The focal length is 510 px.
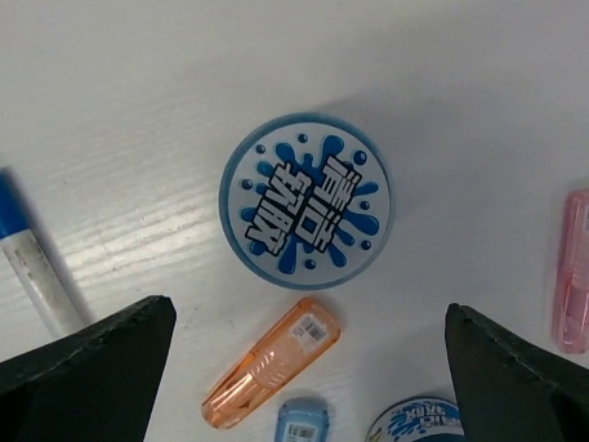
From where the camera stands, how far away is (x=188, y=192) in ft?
0.82

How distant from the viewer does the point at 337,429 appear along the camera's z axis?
26.6 centimetres

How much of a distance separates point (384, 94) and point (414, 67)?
0.062 feet

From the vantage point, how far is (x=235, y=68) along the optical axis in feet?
0.80

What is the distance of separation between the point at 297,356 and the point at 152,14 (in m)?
0.17

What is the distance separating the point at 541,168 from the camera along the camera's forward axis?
248 mm

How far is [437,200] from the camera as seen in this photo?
0.820 feet

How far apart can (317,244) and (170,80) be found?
0.381 feet

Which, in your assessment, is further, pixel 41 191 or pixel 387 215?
pixel 41 191

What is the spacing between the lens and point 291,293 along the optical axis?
0.26m

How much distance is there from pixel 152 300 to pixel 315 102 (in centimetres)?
13.8

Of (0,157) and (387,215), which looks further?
(0,157)

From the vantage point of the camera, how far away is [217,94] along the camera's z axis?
0.804ft

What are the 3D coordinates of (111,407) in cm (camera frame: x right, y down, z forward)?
(-4.0, 4.1, 11.1)

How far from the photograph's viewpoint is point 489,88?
0.24 m

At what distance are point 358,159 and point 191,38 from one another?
0.369 feet

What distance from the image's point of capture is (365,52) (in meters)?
0.24

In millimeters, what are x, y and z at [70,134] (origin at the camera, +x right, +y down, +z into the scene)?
(-105, -40, 248)

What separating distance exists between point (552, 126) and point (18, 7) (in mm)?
256

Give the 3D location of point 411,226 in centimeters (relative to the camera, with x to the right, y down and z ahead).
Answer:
(5.9, 0.3, 25.2)

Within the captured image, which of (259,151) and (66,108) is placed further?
(66,108)
